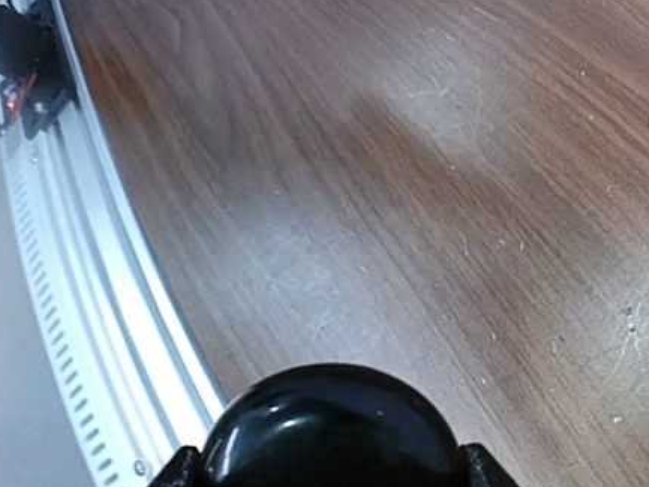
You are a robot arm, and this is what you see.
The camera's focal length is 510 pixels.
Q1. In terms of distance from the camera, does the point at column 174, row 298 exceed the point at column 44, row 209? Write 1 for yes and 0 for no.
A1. 0

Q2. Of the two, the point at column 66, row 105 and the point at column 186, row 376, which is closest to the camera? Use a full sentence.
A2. The point at column 186, row 376 is closer to the camera.

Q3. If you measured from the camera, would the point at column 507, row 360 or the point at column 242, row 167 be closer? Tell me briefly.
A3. The point at column 507, row 360 sits closer.

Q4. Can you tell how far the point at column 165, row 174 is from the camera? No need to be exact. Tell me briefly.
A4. About 31 cm from the camera.

